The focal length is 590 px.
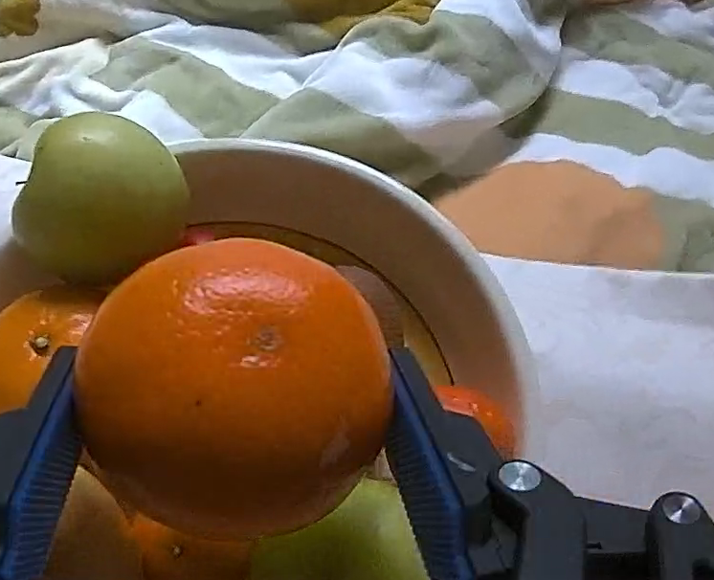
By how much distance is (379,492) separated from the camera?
142mm

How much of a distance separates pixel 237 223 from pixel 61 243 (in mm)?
73

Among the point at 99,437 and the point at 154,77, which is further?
the point at 154,77

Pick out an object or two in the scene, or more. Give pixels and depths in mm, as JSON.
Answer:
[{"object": "floral cloth", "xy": [707, 401], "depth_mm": 196}, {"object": "green apple", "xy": [99, 193], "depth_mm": 151}, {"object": "cream bowl", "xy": [463, 255], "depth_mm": 181}]

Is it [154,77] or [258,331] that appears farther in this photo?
[154,77]

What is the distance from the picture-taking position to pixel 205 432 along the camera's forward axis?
0.086 m

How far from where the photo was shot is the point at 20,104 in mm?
501

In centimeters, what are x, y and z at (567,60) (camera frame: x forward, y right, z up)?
(52.6, 21.7, 21.4)

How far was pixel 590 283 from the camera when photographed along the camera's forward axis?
234 millimetres

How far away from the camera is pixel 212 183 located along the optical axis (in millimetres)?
204

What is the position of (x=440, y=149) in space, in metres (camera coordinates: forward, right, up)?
(0.416, 0.063, 0.099)

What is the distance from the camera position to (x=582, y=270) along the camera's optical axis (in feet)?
0.790

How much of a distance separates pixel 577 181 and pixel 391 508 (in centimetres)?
34.1

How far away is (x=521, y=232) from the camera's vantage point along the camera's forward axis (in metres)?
0.382

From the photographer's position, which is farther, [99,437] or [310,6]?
[310,6]

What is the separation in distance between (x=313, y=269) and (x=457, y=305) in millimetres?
91

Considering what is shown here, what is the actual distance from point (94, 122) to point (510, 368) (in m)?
0.143

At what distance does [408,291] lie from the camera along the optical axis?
20.1cm
